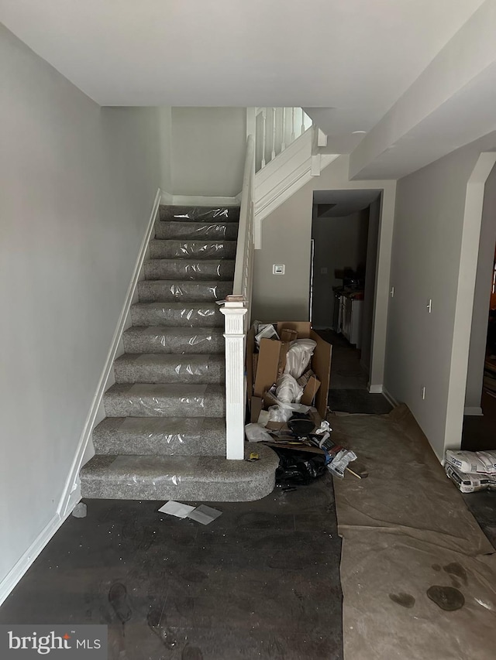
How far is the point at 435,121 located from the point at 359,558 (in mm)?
2183

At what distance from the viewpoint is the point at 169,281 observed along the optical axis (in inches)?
152

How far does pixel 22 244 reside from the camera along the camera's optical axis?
1.97 m

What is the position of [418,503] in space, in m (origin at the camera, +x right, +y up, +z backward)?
(1.03, -1.04, -2.62)

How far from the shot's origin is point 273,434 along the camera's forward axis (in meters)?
3.18

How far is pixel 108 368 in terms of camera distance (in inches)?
121

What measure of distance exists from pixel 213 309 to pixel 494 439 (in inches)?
98.0

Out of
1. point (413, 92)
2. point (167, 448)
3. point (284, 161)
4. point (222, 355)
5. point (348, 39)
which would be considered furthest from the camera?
point (284, 161)

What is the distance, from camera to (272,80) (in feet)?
7.16

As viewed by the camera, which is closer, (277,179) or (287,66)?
(287,66)

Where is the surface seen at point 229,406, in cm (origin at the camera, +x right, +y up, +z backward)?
(-12, -48, -270)

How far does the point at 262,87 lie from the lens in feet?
7.47

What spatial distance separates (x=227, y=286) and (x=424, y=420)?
1.93 m

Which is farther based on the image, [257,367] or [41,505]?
[257,367]

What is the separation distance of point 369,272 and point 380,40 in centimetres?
351

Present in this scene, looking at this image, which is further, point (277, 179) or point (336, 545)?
point (277, 179)

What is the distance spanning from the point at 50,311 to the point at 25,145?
0.79 metres

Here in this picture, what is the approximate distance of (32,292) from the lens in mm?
2064

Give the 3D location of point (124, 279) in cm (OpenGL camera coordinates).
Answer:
(-97, 40, -342)

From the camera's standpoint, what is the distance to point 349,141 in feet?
11.6

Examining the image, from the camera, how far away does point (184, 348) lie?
3.40m

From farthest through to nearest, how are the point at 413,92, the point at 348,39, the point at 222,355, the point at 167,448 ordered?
the point at 222,355
the point at 167,448
the point at 413,92
the point at 348,39

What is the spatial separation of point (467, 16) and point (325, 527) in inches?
94.6
